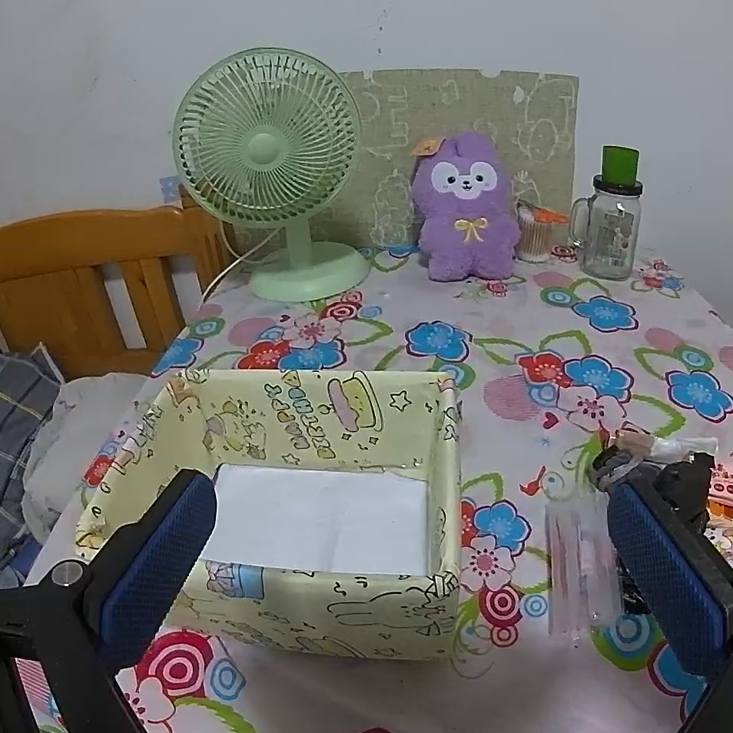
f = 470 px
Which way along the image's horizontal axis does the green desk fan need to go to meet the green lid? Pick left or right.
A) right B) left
A)
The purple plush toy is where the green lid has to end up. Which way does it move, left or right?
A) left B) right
A)
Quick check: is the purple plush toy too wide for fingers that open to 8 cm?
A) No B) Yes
B)
